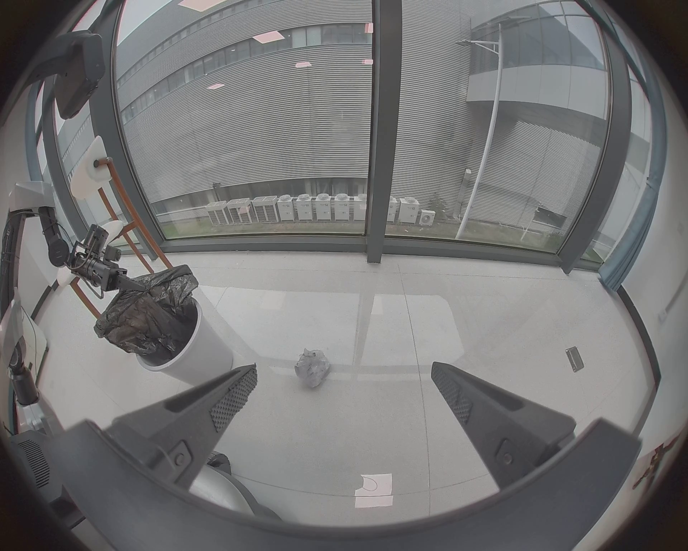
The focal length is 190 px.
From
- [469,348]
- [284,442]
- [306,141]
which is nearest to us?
[284,442]

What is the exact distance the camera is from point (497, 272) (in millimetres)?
815

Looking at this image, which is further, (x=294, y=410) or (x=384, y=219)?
(x=384, y=219)

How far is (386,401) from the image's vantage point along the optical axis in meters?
0.46

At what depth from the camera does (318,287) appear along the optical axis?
76.6cm

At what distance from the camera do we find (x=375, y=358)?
549 mm

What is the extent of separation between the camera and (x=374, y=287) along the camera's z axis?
76.2 cm

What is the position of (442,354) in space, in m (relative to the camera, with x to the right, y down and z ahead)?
(0.334, 0.257, 0.542)

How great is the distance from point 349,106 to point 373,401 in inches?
38.91

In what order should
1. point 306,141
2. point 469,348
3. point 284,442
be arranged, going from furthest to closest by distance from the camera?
1. point 306,141
2. point 469,348
3. point 284,442

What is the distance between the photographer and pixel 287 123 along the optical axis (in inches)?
23.59

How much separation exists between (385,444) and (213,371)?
1.677ft

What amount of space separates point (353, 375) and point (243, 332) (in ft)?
1.36

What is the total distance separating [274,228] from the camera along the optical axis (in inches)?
38.43

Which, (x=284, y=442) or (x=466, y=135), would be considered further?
(x=466, y=135)

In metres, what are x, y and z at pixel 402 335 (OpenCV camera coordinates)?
(0.207, 0.200, 0.602)

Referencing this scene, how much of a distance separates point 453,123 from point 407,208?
0.43 m

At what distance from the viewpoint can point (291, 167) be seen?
741 millimetres

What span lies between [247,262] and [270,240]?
165 millimetres

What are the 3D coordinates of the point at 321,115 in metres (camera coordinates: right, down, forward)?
(-0.078, -0.623, 0.577)

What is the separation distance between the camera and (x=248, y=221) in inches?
37.17

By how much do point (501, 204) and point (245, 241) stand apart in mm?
1401
